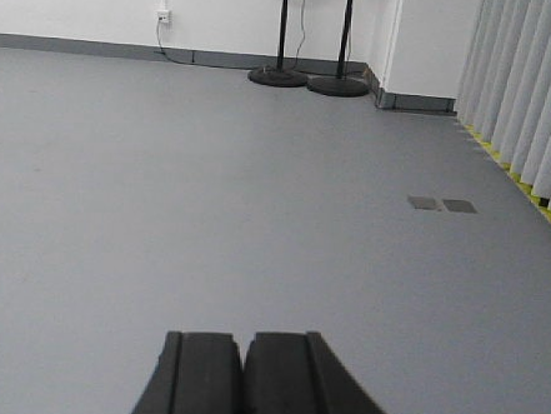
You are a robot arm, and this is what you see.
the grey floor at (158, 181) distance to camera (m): 2.42
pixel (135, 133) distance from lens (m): 2.90
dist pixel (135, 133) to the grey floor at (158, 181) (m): 0.57
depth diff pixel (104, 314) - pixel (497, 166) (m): -1.25
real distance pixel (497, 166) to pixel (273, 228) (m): 1.26
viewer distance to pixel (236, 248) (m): 2.00
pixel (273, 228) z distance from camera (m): 2.15
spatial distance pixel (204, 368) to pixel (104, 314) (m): 1.58
